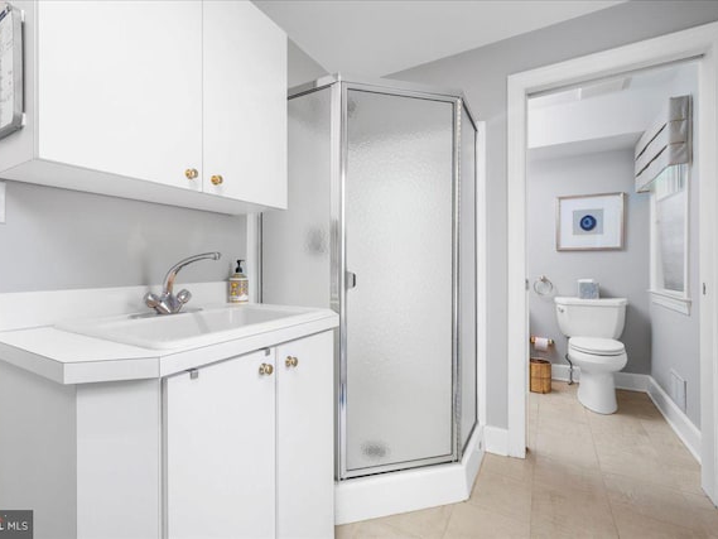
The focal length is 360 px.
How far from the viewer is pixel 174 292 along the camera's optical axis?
144 centimetres

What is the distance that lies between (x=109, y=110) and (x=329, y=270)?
0.96 m

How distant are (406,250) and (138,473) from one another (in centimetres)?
129

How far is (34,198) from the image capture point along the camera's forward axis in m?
1.05

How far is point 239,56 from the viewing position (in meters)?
1.29

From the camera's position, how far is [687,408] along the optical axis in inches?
92.5

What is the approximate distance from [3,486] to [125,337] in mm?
548

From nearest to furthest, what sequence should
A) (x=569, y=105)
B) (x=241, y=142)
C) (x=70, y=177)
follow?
(x=70, y=177) < (x=241, y=142) < (x=569, y=105)

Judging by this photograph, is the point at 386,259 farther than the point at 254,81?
Yes

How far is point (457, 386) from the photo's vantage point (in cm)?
178

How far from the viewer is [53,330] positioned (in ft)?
3.33

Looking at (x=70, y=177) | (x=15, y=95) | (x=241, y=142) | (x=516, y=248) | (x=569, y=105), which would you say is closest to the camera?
(x=15, y=95)

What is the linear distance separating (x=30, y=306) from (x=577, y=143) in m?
3.84

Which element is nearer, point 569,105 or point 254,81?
point 254,81

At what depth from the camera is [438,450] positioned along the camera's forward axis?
172 centimetres

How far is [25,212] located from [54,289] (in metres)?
0.24

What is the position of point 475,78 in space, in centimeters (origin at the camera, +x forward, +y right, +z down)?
(224, 71, -117)

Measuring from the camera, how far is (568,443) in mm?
2280

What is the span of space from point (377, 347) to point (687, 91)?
9.01ft

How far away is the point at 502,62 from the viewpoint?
2.16 metres

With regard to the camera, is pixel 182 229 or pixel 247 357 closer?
pixel 247 357

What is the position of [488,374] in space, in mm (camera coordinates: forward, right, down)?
(2184, 775, 626)

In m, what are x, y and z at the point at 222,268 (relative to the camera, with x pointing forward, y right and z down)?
(1.66, -0.63, -0.01)
